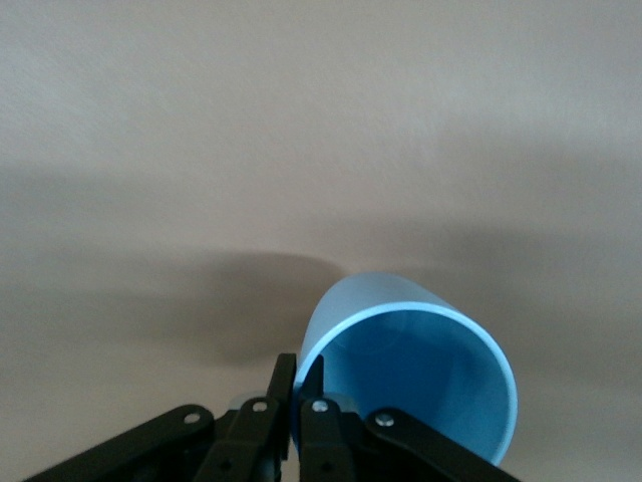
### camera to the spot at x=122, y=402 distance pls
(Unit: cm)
Approx. 26.5 cm

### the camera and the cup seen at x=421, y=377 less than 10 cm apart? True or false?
False

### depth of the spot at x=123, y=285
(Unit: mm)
Approx. 248 mm

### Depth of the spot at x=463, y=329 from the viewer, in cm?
Approx. 15.4 cm

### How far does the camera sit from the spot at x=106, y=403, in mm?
Approx. 264 mm

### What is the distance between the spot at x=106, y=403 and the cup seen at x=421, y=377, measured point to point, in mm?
Approx. 215 mm

